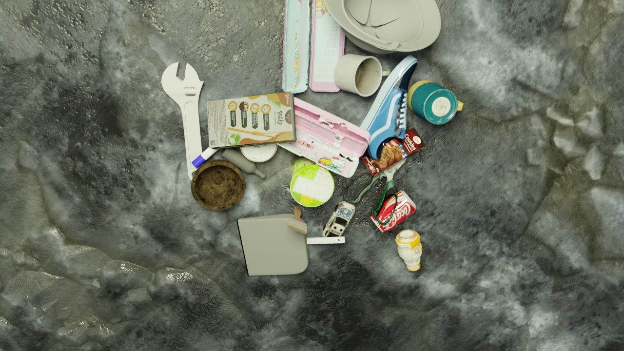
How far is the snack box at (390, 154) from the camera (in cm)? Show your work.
Opposite edges: (366, 166), (419, 136)
Real span ~ 14.6 cm
Span in pixels = sqrt((419 - 366)**2 + (166 - 136)**2) = 61 px
Focal length ~ 450 px
Distance = focal length * real span / span in pixels = 450 * 14.6 / 61 = 107.7 cm
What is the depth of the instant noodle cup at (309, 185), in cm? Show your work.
Opposite edges: (307, 159), (307, 207)
Real span ~ 11.1 cm
Span in pixels = 207 - 159 = 48 px
Distance = focal length * real span / span in pixels = 450 * 11.1 / 48 = 104.1 cm
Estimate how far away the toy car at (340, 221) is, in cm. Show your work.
Opposite edges: (346, 201), (326, 236)
Real span ~ 10.0 cm
Span in pixels = sqrt((346 - 326)**2 + (236 - 201)**2) = 40 px
Distance = focal length * real span / span in pixels = 450 * 10.0 / 40 = 112.5 cm
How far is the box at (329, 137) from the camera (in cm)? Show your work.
Opposite edges: (294, 110), (367, 145)
Real span ~ 17.8 cm
Span in pixels = sqrt((367 - 294)**2 + (145 - 110)**2) = 81 px
Distance = focal length * real span / span in pixels = 450 * 17.8 / 81 = 98.9 cm
